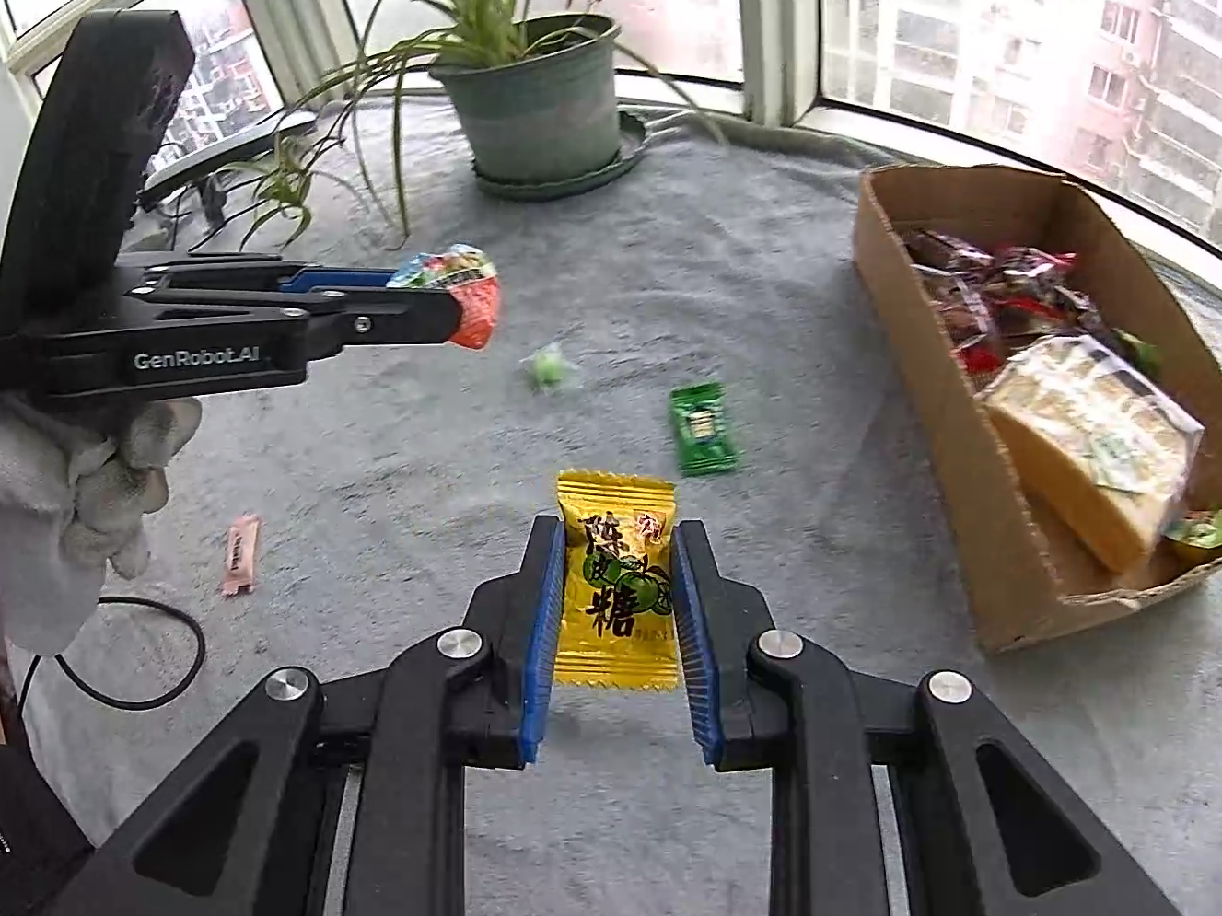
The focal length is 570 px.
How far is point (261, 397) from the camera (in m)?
0.329
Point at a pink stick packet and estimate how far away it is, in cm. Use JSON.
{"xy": [242, 554], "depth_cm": 25.1}
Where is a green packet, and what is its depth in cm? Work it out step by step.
Pixel: (703, 430)
Endpoints: (673, 436), (727, 425)
Apparent size = √((727 − 673)² + (436 − 425)²) = 55 px
Physical size ≈ 2.6 cm
Distance from the camera = focal length × physical size ÷ apparent size = 570 × 2.6 ÷ 55 = 26.9 cm
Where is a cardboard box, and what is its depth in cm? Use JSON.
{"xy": [1023, 548], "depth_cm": 14.5}
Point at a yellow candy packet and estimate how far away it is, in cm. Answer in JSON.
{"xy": [618, 580], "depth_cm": 11.4}
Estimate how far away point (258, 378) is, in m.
0.130
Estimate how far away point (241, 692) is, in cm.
20.2
